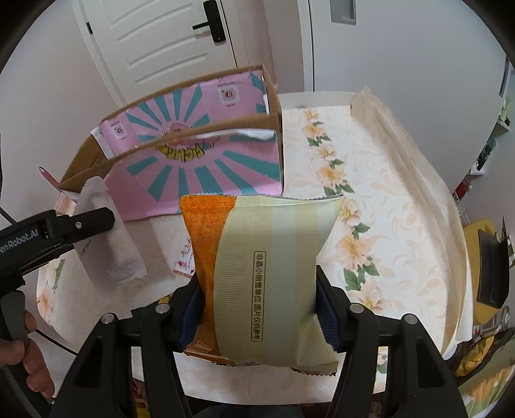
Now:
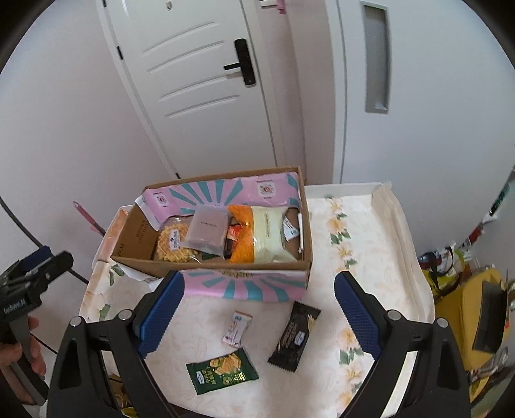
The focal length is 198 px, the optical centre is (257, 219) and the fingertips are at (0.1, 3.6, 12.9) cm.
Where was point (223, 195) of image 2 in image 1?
[182, 109]
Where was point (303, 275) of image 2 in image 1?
[272, 140]
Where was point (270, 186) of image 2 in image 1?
[233, 90]
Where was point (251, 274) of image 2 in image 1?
[201, 145]
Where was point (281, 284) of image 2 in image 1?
[245, 169]
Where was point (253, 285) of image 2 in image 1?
[208, 175]
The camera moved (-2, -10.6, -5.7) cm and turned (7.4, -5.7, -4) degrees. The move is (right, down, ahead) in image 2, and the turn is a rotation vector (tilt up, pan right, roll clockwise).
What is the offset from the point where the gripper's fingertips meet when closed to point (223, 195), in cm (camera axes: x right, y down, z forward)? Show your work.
Same point in image 1: (182, 109)
Lens distortion: too large to triangulate
Depth by eye ≈ 35.6 cm
Right of the camera ≈ -6.3 cm
Down from the camera ≈ -4.5 cm
Offset = (right, down, depth) − fingertips = (-6.3, -4.5, 35.6) − (0.1, 3.6, 12.9) = (-6.4, -8.1, 22.7) cm
If I closed now, would that point be between the fingertips? no
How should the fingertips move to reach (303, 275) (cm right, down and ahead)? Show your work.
Same point in image 1: (272, 140)
Lens distortion: small
Without the rotation = (272, 140) rotated by (-7.4, 5.7, 4) degrees = (295, 169)
Disparity in y = 169 − 275 = -106 px
Pixels from centre = 169 − 219 = -50 px
Depth = (focal length × move down − pixels from centre × move ahead) ÷ disparity = (198 × (-10.6) − (-50) × (-5.7)) ÷ (-106) = (-2098.8 − 285) ÷ (-106) = -2383.8 ÷ (-106) = 22.5 cm
Right of the camera ≈ 5.4 cm
Down from the camera ≈ 6.7 cm
Offset = (right, down, depth) − fingertips = (5.4, 6.7, 22.5) − (0.1, 3.6, 12.9) = (5.3, 3.1, 9.6) cm
If I closed now, would that point be between the fingertips? no
